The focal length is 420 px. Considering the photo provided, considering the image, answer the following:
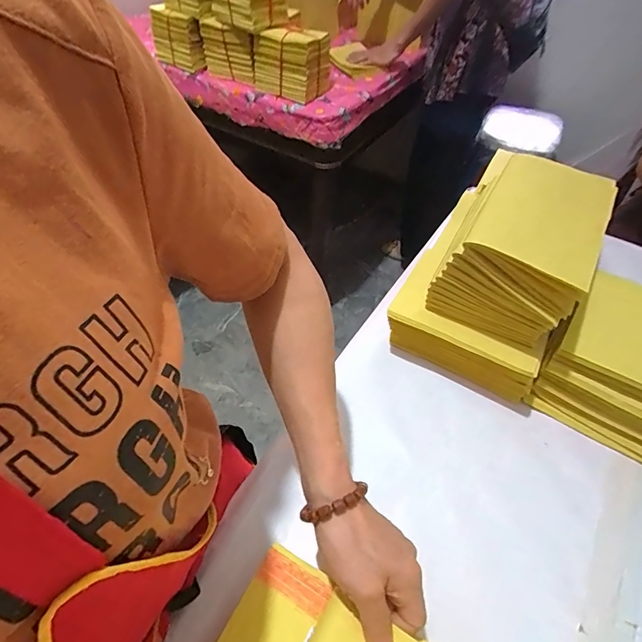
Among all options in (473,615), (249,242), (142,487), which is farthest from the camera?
(473,615)

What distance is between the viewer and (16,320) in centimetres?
13.1

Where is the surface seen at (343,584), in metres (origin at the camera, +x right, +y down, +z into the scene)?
(0.014, 0.169, 0.270)

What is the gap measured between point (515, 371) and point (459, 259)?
0.434 feet

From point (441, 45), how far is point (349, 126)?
43.5 cm

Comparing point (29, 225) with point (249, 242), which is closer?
point (29, 225)

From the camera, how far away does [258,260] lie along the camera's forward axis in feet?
0.922

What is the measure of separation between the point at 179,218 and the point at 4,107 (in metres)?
0.090

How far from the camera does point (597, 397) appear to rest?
1.403 feet

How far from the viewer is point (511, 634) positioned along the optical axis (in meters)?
0.378

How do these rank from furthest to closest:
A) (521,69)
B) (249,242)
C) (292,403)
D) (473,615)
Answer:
(521,69) > (473,615) > (292,403) > (249,242)

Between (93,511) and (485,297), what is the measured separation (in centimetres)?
37.2

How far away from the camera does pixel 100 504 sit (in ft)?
0.488

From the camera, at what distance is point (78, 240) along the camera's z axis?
154mm

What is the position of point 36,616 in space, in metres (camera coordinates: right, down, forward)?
(-0.100, 0.104, 0.148)

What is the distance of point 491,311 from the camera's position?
424mm

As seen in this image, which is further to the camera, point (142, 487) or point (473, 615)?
point (473, 615)

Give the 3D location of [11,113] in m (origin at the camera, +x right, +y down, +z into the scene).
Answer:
(-0.100, -0.067, 0.135)

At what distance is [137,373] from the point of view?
0.541 ft

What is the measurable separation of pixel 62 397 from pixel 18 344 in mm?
22

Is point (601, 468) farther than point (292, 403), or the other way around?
point (601, 468)

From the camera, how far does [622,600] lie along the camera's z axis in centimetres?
35.5

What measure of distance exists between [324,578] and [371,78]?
4.425 feet
